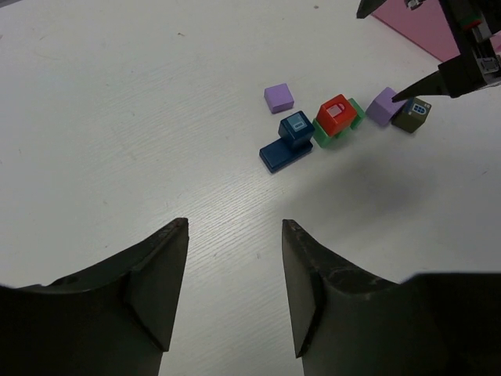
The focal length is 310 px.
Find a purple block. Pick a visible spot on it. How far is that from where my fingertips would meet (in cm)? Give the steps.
Where the fingertips would meet: at (233, 225), depth ≈ 14.9 cm
Purple block: at (279, 98), depth ≈ 39.2 cm
Ahead = object depth − fingertip depth = 39.2 − 14.9 = 24.3 cm
Right of the fingertips ≈ 4.9 cm
Down from the fingertips ≈ -13.5 cm
Distance = √(ahead² + right² + down²) = √(24.3² + 4.9² + (-13.5)²) = 28.2 cm
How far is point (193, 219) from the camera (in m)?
0.358
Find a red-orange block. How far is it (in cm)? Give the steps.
Pixel: (337, 115)
Edge pixels: (321, 126), (350, 103)
Size in the image = √((350 − 321)² + (126 − 103)²) = 37 px
True size ≈ 3.9 cm
Depth = focal length × true size ÷ size in the image = 310 × 3.9 ÷ 37 = 32.7 cm
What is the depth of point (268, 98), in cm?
39.3
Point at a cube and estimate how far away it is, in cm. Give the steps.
Pixel: (296, 129)
Edge pixels: (286, 117), (305, 143)
Size in the image = √((305 − 286)² + (143 − 117)²) = 32 px
True size ≈ 3.8 cm
Depth = focal length × true size ÷ size in the image = 310 × 3.8 ÷ 32 = 36.8 cm
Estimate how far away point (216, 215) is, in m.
0.360
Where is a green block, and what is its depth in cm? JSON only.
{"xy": [361, 113], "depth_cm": 37.0}
